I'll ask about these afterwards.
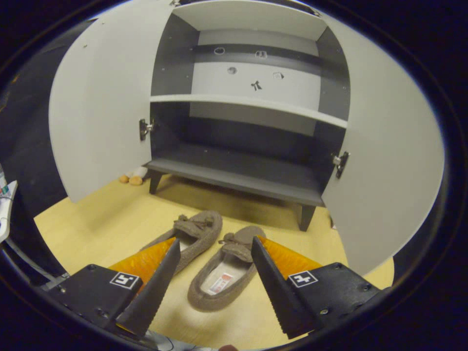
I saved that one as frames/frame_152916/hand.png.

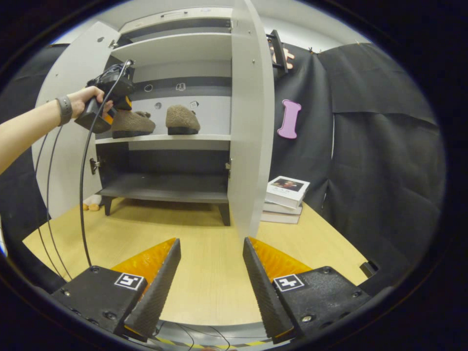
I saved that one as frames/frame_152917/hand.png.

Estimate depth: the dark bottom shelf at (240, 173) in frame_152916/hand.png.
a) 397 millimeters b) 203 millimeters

a

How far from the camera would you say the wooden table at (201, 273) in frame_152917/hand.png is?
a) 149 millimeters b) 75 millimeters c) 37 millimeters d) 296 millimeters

d

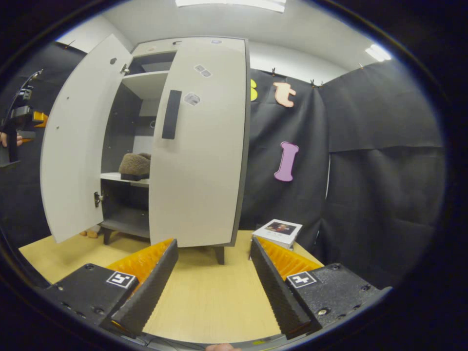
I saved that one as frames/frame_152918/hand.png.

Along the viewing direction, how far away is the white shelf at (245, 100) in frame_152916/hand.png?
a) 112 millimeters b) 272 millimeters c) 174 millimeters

b

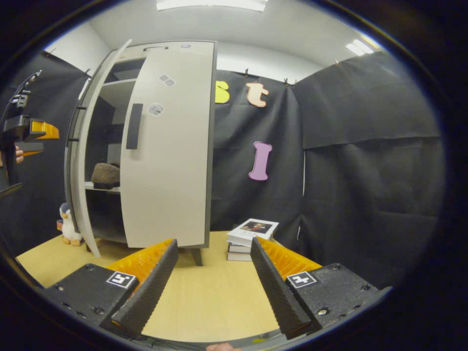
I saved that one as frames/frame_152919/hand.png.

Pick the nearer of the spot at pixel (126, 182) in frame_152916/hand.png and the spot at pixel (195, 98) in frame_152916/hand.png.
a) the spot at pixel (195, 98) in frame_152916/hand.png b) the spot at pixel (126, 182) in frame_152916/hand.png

a

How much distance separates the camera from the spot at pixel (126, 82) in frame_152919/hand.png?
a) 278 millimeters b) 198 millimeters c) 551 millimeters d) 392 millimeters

d

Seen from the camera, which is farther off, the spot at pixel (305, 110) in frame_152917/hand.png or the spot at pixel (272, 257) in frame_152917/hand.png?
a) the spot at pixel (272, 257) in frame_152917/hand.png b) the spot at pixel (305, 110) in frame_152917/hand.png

b

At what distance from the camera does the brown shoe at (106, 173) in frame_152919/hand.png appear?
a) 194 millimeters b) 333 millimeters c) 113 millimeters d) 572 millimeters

b

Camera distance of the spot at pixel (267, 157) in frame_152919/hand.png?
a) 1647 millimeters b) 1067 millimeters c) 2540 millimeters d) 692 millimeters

b

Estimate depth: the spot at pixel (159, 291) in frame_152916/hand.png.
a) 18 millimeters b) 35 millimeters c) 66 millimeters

c

